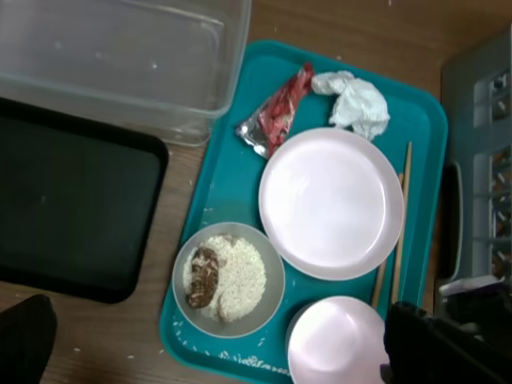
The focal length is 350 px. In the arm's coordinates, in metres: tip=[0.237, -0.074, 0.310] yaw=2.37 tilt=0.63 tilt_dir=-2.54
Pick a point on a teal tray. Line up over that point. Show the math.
Teal tray: at (248, 358)
Where the gripper would land: (181, 266)
Error right in the image ≈ 0.082 m
Error up in the image ≈ -0.106 m
Image right, in the arm's axes = (cos(yaw), sin(yaw)) = (cos(2.37), sin(2.37)) = (-0.717, 0.697)
Image up, in the arm's axes = (-sin(yaw), cos(yaw)) = (-0.697, -0.717)
Move = error right × image right + error up × image up = 0.082 × (-0.717, 0.697) + (-0.106) × (-0.697, -0.717) = (0.015, 0.133) m
New position = tip + move = (0.237, -0.074) + (0.015, 0.133) = (0.252, 0.059) m
Distance to move = √(0.015² + 0.133²) = 0.134 m
Lined up to begin with (within 0.02 m)? 0.134 ≥ 0.02, so no
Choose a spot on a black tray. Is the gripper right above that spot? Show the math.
Black tray: at (20, 192)
Where the gripper would land: (181, 266)
Error right in the image ≈ -0.183 m
Error up in the image ≈ 0.079 m
Image right, in the arm's axes = (cos(yaw), sin(yaw)) = (cos(2.37), sin(2.37)) = (-0.717, 0.697)
Image up, in the arm's axes = (-sin(yaw), cos(yaw)) = (-0.697, -0.717)
Move = error right × image right + error up × image up = -0.183 × (-0.717, 0.697) + 0.079 × (-0.697, -0.717) = (0.076, -0.184) m
New position = tip + move = (0.237, -0.074) + (0.076, -0.184) = (0.313, -0.258) m
Distance to move = √(0.076² + (-0.184)²) = 0.199 m
Lined up (within 0.02 m)? 0.199 ≥ 0.02, so no
